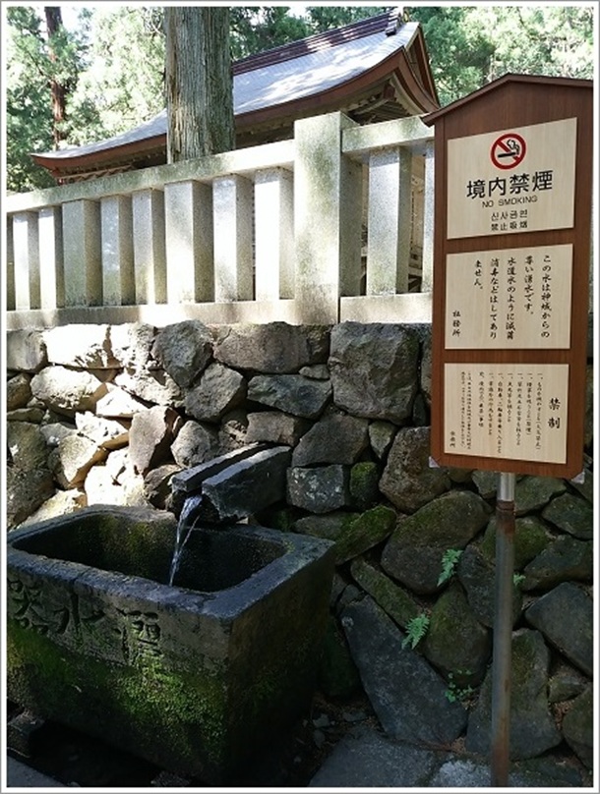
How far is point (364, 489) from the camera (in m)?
2.505
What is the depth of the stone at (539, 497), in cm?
223.1
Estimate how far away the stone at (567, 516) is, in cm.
216.2
